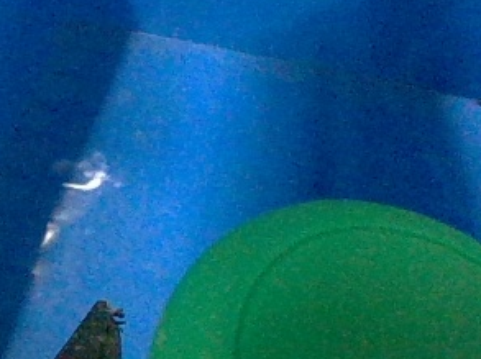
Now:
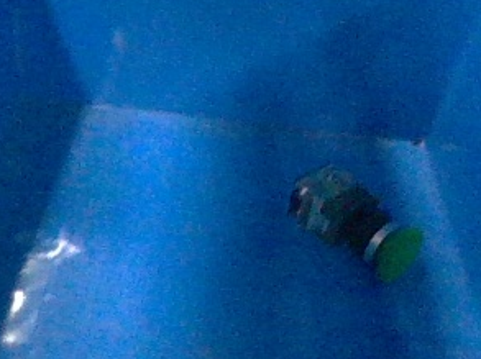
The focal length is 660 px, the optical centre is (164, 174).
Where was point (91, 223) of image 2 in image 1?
[134, 157]
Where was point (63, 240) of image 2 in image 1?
[104, 172]
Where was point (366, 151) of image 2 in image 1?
[424, 105]
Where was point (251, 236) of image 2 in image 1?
[300, 186]
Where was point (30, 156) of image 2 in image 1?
[73, 80]
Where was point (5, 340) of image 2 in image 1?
[41, 273]
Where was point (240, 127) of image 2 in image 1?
[295, 68]
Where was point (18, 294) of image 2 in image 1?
[56, 225]
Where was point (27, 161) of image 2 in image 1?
[69, 85]
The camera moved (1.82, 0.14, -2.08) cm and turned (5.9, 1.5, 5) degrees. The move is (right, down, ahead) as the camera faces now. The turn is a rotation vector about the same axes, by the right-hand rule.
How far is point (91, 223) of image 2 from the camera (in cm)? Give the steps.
Match in image 1: (134, 157)
Lens distortion: small
Corrected for the turn = (134, 157) rotated by (-5.9, -1.5, -5) degrees = (118, 228)
Disparity in x = 118 - 91 = 27 px
Pixels from centre = 118 - 164 = -46 px
Depth = (focal length * move right - pixels from centre * move ahead) / disparity = (660 * 1.82 - (-46) * (-2.08)) / 27 = (1201.2 - 95.68) / 27 = 1105.52 / 27 = 40.9 cm
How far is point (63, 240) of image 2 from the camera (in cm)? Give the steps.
Match in image 1: (104, 172)
Lens distortion: small
Corrected for the turn = (104, 172) rotated by (-5.9, -1.5, -5) degrees = (89, 246)
Disparity in x = 89 - 63 = 26 px
Pixels from centre = 89 - 164 = -75 px
Depth = (focal length * move right - pixels from centre * move ahead) / disparity = (660 * 1.82 - (-75) * (-2.08)) / 26 = (1201.2 - 156) / 26 = 1045.2 / 26 = 40.2 cm
